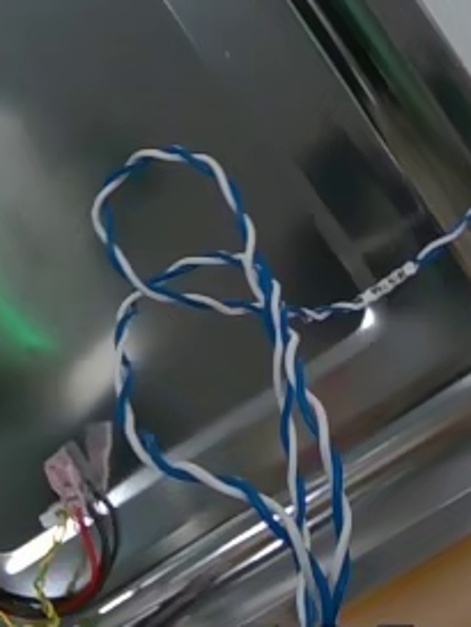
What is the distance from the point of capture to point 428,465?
0.853ft

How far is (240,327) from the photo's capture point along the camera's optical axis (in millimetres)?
273

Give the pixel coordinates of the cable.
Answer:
[203, 283]

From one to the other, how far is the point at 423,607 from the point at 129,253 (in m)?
0.14

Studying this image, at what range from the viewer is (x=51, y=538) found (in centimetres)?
29.7

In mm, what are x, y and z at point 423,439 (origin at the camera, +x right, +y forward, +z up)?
(55, 267, -37)

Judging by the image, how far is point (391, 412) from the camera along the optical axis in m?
0.27

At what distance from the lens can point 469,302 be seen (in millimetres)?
260

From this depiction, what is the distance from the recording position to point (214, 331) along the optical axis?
275mm

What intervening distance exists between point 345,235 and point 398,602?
0.375ft

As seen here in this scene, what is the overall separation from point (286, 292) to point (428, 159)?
0.06 metres

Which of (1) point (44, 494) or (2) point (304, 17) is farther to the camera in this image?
(1) point (44, 494)

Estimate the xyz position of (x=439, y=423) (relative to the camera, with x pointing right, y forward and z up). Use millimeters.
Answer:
(60, 266, -32)

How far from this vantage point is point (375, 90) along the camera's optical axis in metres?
0.25

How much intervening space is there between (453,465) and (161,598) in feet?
0.33

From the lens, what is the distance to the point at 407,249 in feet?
0.85

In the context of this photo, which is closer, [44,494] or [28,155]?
[28,155]
